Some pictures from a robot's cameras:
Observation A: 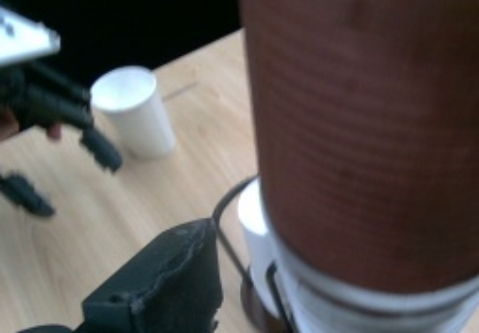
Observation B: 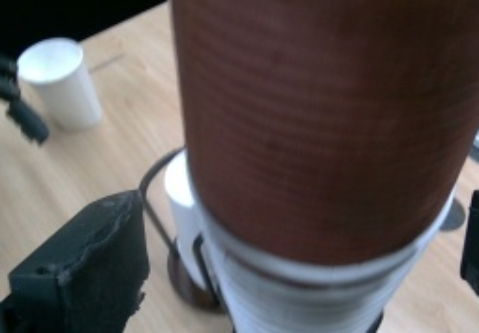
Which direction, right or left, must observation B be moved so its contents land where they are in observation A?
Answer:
Right.
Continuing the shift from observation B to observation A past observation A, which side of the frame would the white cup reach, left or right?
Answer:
Right.
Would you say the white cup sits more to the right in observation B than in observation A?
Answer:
No.
